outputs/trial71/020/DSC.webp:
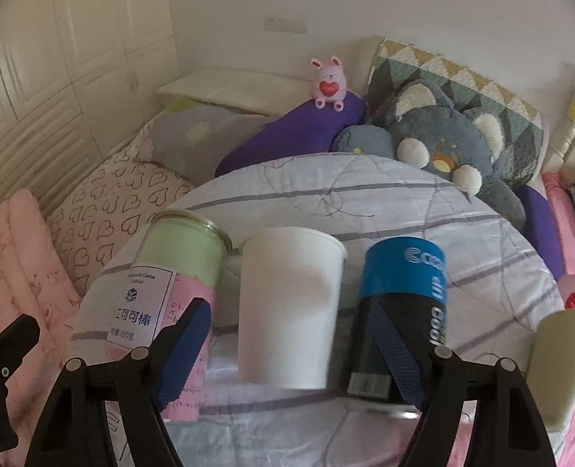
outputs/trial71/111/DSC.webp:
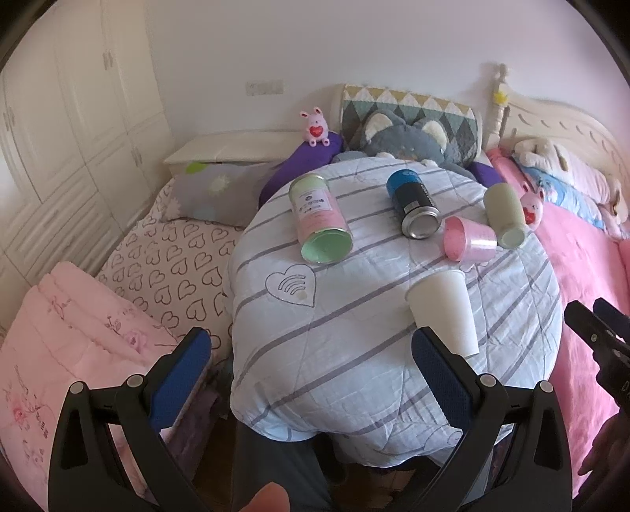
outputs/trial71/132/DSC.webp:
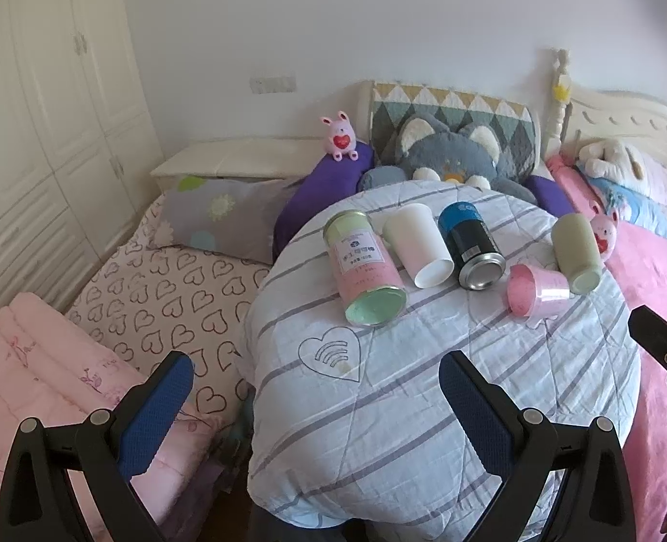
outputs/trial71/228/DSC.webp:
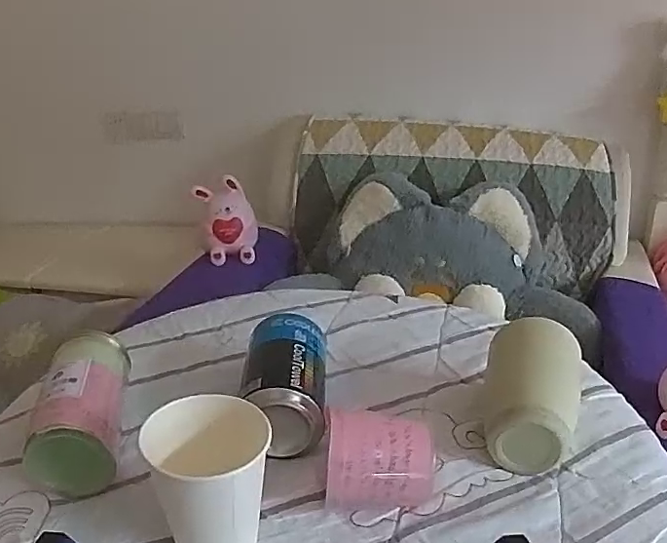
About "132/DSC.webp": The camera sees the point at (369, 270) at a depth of 288mm.
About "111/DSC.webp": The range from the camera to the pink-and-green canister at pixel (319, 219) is 283mm.
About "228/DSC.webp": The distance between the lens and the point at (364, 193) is 1158mm.
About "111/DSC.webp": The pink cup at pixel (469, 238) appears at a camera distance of 260mm.
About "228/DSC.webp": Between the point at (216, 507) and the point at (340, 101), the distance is 1219mm.
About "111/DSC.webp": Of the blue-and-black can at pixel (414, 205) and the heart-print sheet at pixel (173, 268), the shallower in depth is the blue-and-black can.
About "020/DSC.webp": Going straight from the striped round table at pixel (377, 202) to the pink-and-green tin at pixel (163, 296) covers 216mm.
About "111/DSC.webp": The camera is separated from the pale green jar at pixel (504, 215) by 297mm.
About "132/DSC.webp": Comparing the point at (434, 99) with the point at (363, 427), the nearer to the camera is the point at (363, 427).
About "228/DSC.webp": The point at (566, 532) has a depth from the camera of 335mm.
